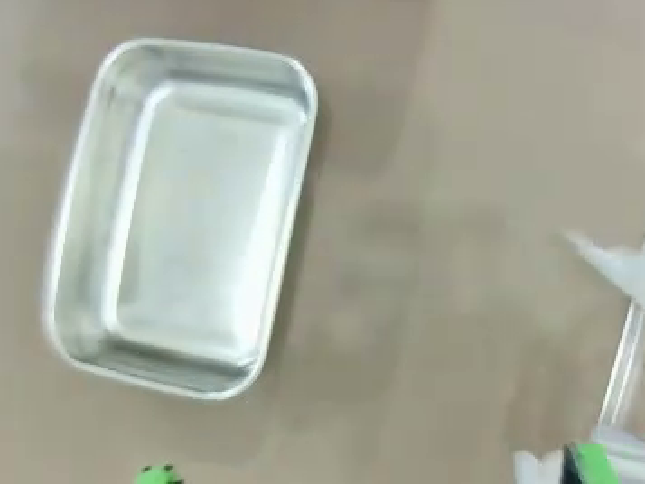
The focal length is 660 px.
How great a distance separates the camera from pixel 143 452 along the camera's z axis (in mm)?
387

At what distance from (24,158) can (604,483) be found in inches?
16.77

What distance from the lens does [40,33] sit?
44.0 centimetres

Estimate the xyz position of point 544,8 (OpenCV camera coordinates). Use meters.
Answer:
(0.138, -0.154, 0.389)

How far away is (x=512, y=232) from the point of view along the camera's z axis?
1.220 ft

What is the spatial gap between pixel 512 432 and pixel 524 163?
15.9cm

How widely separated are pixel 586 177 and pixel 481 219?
0.070 m

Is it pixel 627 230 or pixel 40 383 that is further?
pixel 40 383

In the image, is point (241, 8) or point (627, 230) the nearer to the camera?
point (627, 230)

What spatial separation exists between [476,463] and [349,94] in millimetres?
233

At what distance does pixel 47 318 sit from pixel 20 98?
160mm

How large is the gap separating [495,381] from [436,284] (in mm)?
66

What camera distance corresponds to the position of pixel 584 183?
0.370m

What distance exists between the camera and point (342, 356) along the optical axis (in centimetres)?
37.6

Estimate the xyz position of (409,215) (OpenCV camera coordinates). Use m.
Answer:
(0.050, -0.016, 0.381)

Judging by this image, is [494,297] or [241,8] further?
[241,8]

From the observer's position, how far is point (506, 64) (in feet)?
1.269

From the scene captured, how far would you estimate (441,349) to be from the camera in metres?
0.368

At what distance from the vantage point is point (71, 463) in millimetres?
395

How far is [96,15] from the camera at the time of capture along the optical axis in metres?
0.434

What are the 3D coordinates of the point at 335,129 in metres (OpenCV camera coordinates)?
(0.007, -0.069, 0.395)
